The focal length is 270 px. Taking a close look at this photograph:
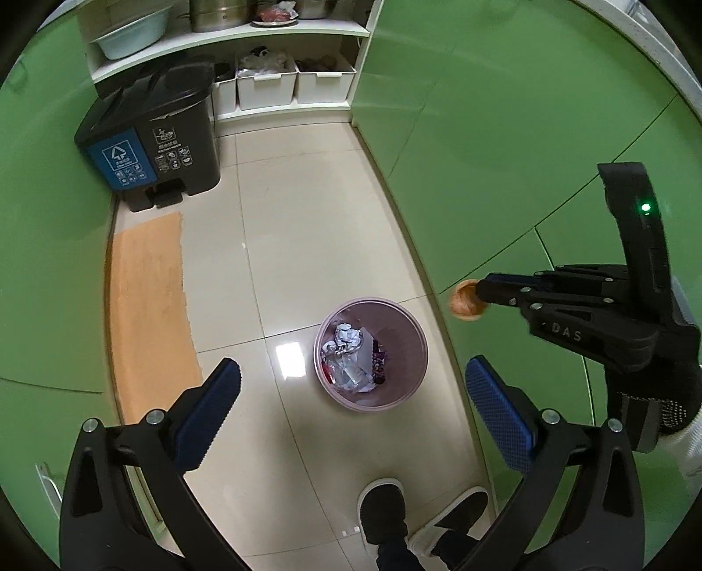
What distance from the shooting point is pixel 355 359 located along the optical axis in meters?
0.594

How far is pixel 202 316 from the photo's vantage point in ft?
2.016

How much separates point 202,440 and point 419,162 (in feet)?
2.306

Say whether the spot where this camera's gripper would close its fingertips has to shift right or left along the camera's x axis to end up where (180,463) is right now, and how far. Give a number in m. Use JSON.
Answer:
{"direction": "left", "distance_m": 0.050}

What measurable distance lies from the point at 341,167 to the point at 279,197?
249mm

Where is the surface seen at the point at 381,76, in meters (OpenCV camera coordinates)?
(0.095, -0.633, 0.636)

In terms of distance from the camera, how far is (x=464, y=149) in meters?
0.464

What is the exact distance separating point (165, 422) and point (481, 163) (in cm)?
55.8

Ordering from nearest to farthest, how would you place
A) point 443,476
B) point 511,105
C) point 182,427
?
point 182,427 → point 511,105 → point 443,476

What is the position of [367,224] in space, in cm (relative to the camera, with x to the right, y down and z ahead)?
(5.1, -18.4, 80.5)

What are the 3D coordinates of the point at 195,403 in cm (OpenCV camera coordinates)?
(-5.2, 4.0, 7.3)

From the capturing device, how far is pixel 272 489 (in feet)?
1.631

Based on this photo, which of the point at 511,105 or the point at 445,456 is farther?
the point at 445,456

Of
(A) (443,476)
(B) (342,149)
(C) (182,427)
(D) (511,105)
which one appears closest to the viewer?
(C) (182,427)

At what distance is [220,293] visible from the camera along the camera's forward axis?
0.644 metres

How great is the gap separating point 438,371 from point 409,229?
0.411 m

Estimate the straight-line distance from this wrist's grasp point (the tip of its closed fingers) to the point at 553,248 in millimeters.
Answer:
392

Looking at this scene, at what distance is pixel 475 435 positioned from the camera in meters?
0.637

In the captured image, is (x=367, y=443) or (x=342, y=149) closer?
(x=367, y=443)

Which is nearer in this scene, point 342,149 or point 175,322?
point 175,322

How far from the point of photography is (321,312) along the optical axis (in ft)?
2.240

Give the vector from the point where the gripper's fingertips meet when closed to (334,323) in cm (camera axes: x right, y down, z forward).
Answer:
(-3.3, 4.6, 42.4)

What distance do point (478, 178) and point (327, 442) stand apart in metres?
0.671

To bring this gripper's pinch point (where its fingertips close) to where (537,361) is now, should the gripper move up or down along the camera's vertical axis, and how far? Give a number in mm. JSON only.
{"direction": "down", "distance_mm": 109}

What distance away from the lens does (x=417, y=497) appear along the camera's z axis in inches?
21.54

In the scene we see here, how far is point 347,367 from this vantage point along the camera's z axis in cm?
58.7

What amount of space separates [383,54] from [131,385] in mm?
1173
